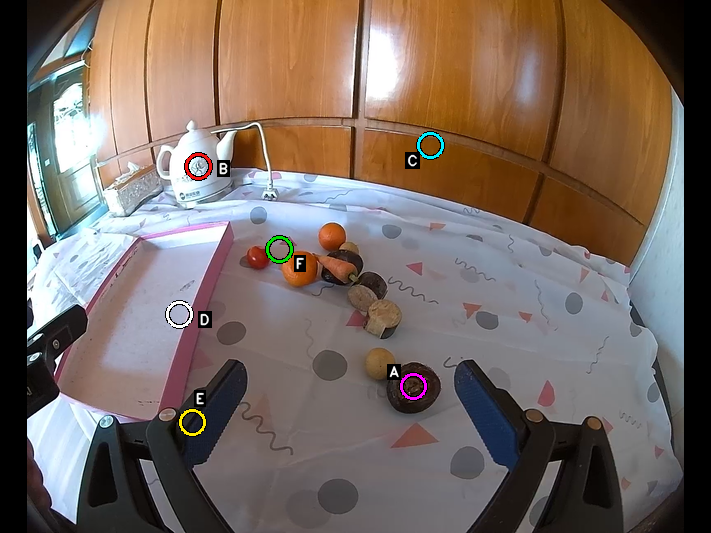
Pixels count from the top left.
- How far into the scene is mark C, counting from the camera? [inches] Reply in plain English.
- That's 16.3 inches.
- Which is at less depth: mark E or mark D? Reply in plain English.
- Pretty sure it's mark E.
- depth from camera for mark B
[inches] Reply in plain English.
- 16.6 inches or so.
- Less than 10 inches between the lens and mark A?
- Yes
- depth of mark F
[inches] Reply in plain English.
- That's 13.6 inches.
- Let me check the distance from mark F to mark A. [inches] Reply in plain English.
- Estimated: 10.1 inches.
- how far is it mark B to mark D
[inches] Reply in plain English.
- Around 14.4 inches, point to point.
